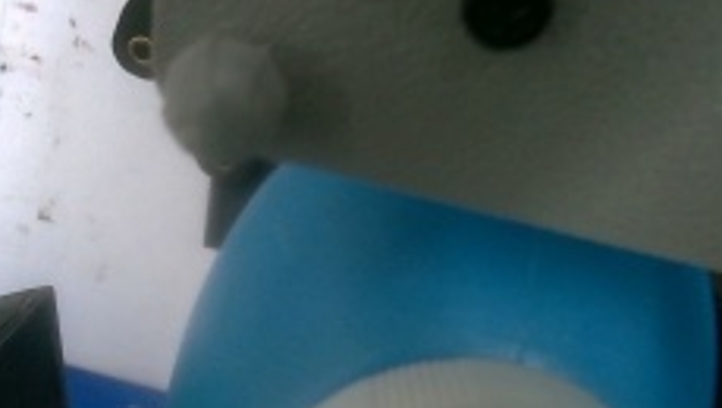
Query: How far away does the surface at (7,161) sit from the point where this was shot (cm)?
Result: 33.9
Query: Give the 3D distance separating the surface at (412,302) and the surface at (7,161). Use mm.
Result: 329
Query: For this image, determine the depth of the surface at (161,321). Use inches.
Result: 14.2
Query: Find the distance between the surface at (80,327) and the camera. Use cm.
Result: 35.7
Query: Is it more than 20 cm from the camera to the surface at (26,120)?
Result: yes
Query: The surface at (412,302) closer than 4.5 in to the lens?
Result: yes
